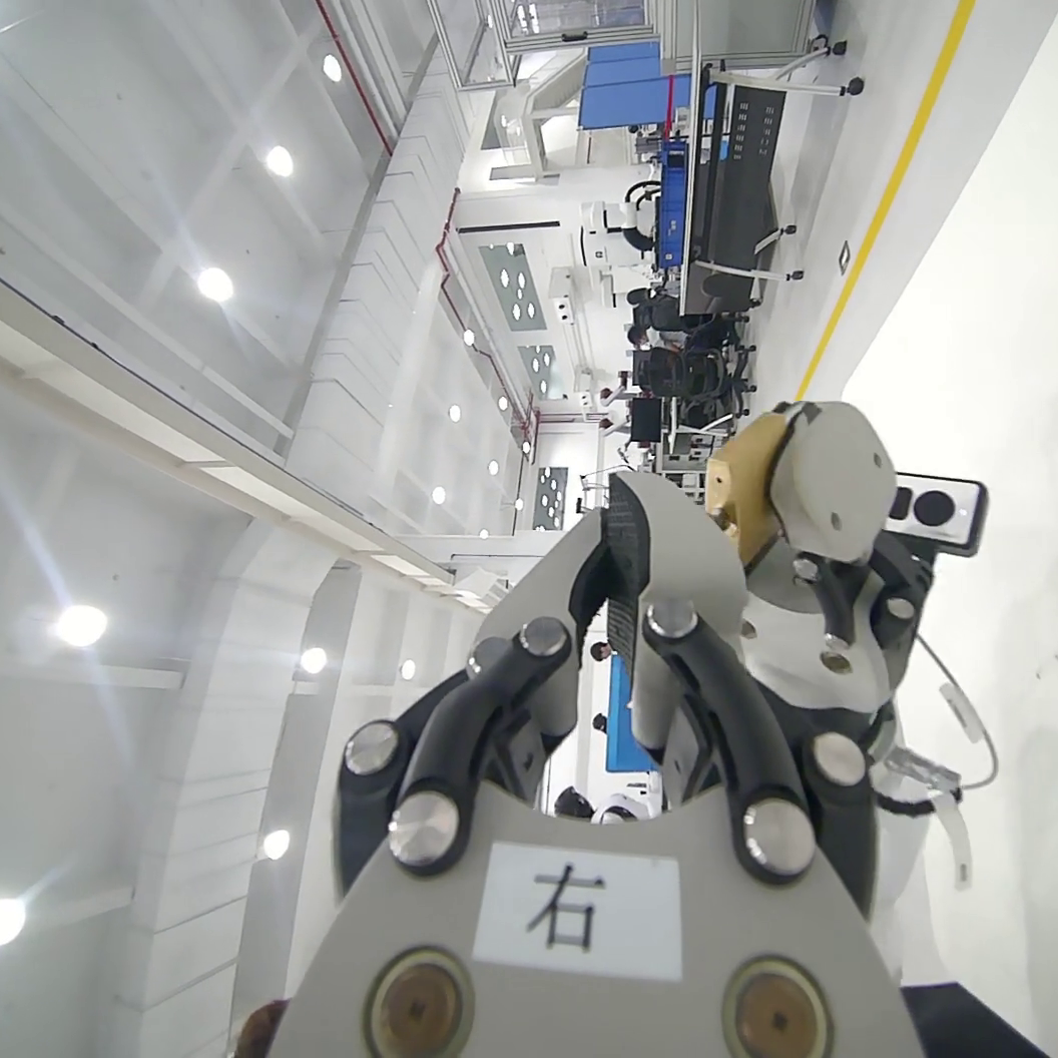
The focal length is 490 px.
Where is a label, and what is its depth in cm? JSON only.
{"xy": [557, 909], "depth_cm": 5.7}
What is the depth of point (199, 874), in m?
3.223
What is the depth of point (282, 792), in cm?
426.4
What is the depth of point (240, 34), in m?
3.436
